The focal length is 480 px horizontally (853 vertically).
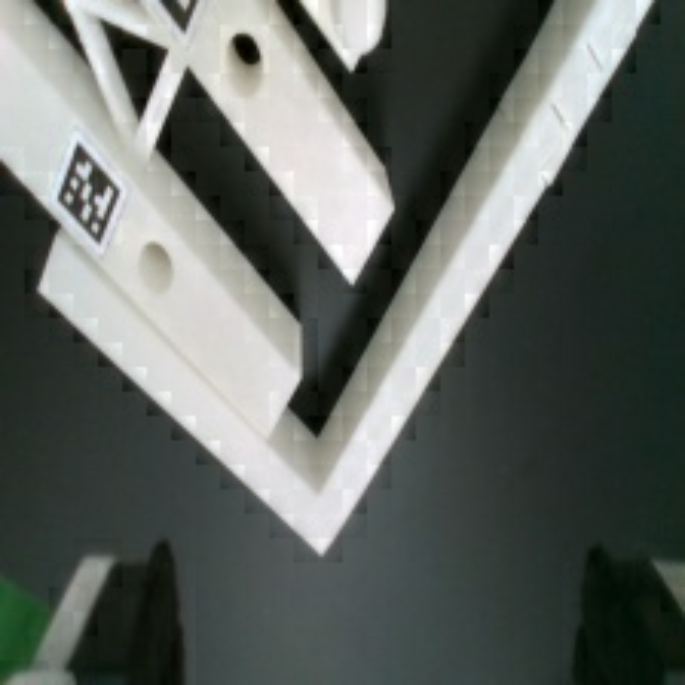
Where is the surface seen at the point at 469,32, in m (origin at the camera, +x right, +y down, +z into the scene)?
(0.061, -0.085, 0.241)

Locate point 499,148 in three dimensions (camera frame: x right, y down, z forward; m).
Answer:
(0.075, -0.052, 0.239)

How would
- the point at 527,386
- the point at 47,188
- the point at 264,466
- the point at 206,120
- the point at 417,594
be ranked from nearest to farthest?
the point at 47,188
the point at 206,120
the point at 264,466
the point at 527,386
the point at 417,594

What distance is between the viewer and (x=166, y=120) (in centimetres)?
24.3

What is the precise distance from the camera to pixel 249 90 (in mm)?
216

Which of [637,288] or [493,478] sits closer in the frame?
[637,288]

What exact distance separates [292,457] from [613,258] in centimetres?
20.2

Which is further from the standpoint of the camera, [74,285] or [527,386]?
[527,386]

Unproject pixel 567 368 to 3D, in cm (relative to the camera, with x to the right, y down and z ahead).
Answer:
(14.1, 1.1, 31.0)

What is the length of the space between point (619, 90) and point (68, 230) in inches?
10.96

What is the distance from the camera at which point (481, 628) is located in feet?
1.24

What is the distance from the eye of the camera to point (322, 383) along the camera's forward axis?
0.30 m

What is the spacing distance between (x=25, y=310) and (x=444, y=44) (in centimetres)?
23.8

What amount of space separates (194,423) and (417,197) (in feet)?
0.46

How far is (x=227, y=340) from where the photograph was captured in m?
0.25

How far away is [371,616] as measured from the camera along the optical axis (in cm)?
36.4

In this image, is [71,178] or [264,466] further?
[264,466]

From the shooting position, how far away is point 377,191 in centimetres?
23.0

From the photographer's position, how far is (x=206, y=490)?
315mm

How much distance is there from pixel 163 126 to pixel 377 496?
0.612ft

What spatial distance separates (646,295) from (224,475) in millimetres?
272

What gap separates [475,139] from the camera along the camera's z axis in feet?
0.84

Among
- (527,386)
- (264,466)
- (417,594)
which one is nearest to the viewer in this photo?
(264,466)
